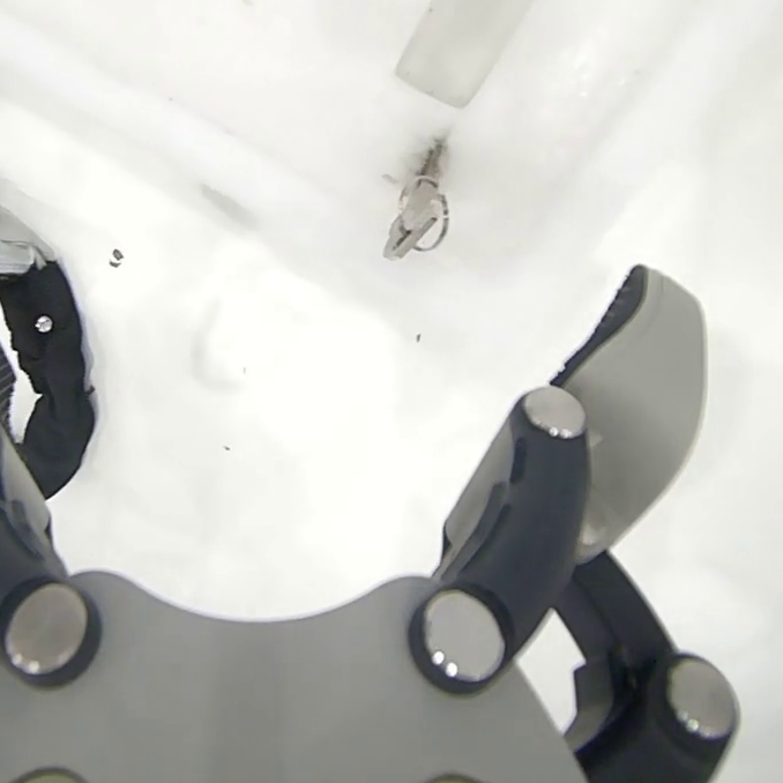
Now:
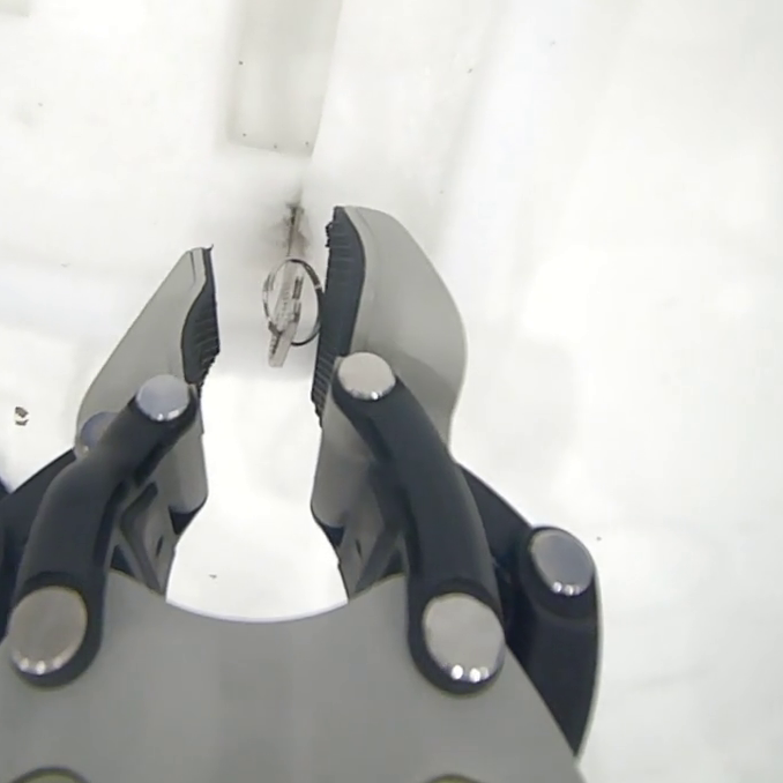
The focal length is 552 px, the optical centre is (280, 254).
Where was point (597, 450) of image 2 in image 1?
hidden
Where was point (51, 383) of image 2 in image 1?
[155, 237]
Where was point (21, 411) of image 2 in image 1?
[117, 254]
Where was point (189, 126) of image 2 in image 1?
[377, 48]
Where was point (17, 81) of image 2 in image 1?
out of view
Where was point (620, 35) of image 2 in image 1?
[762, 92]
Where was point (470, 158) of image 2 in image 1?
[604, 149]
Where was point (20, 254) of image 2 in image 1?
[193, 111]
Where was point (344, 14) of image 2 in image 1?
out of view
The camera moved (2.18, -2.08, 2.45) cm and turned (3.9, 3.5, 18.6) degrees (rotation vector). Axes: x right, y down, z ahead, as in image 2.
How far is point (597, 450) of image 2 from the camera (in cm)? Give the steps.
Match in image 1: hidden, so can't triangulate
Depth ≈ 18.8 cm
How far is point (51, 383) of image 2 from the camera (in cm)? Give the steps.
Match in image 1: (155, 237)
Lens distortion: small
With the camera's turn undone = (155, 237) rotated by (-3.9, -3.5, -18.6) degrees = (126, 321)
Parallax in x = 126 − 51 = 75 px
Pixels from centre = 126 − 280 = -154 px
Depth = (focal length × move right − pixels from centre × move ahead) / parallax = (552 × 2.18 − (-154) × 2.45) / 75 = (1203.36 − (-377.3)) / 75 = 1580.66 / 75 = 21.1 cm
